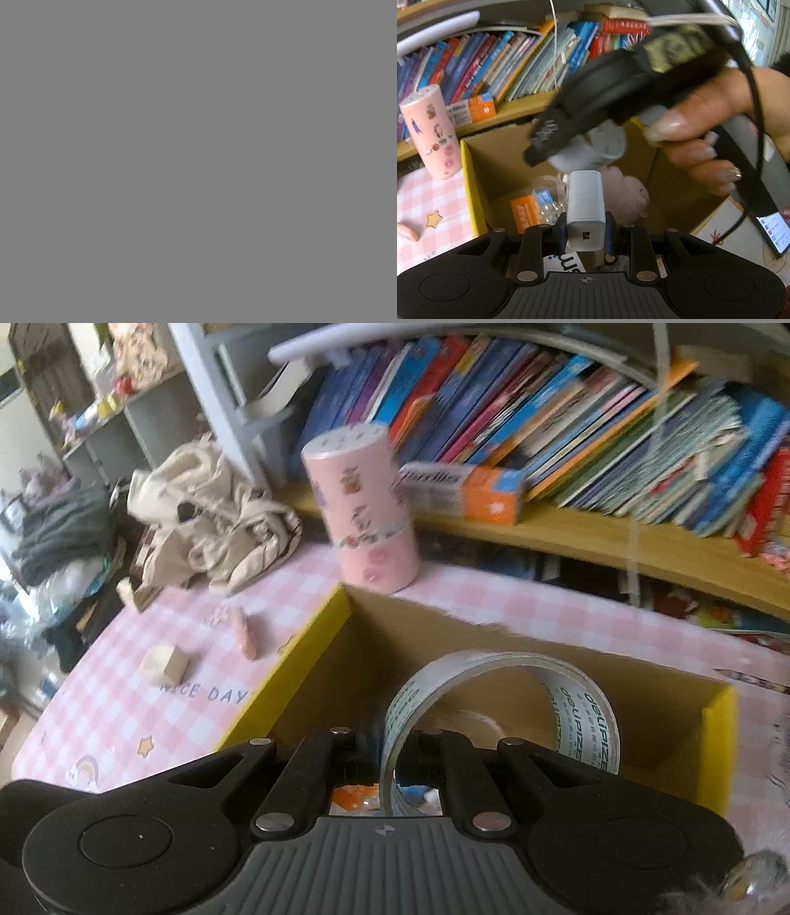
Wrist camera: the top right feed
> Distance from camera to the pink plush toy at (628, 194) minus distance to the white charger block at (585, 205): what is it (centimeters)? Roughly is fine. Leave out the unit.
12
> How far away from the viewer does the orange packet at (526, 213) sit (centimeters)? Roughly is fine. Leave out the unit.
23
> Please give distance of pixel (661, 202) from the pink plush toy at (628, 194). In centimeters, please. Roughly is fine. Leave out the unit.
8
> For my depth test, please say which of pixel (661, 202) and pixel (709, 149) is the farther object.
pixel (661, 202)
